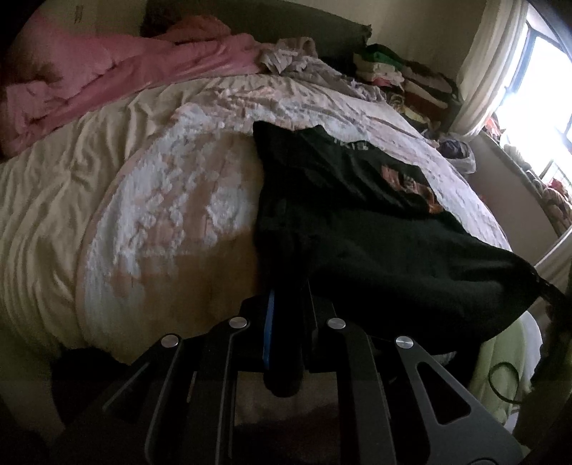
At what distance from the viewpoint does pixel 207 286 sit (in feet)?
0.61

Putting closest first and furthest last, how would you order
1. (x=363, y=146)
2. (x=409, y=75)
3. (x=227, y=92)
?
(x=363, y=146), (x=227, y=92), (x=409, y=75)

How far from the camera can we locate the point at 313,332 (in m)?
0.07

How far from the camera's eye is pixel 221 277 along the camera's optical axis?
19.5 centimetres

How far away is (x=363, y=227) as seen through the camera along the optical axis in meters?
0.27

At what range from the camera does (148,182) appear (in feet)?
0.81

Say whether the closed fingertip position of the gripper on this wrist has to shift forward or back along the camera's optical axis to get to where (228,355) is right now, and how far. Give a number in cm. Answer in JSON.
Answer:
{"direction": "back", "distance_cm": 7.2}

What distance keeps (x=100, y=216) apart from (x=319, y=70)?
113.2cm

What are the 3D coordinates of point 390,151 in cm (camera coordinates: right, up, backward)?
(27.8, 20.1, -51.2)

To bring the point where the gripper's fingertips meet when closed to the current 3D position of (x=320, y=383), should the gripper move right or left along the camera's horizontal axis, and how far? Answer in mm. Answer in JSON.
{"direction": "right", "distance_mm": 31}

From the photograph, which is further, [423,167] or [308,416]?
[423,167]

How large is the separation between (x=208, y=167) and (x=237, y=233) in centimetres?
12.7

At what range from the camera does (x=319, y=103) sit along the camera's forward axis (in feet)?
2.07

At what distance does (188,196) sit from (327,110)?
1.650 feet

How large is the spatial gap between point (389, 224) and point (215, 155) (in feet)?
0.90

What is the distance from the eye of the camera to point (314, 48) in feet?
4.41

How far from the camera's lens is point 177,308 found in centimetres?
16.8

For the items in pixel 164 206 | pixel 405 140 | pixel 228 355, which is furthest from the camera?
pixel 405 140

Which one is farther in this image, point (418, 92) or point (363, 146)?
point (418, 92)

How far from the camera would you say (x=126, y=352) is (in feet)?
0.43

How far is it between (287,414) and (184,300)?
13.4 cm

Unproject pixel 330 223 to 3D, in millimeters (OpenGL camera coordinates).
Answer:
(54, 6, -260)

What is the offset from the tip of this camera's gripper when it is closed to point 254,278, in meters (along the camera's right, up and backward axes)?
(-0.029, -0.012, -0.071)

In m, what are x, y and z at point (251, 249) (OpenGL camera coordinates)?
(-0.033, -0.021, -0.218)

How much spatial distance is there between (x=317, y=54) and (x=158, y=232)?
2.04 metres

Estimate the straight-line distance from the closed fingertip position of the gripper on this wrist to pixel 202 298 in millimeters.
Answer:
93

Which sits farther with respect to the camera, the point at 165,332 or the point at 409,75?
the point at 409,75
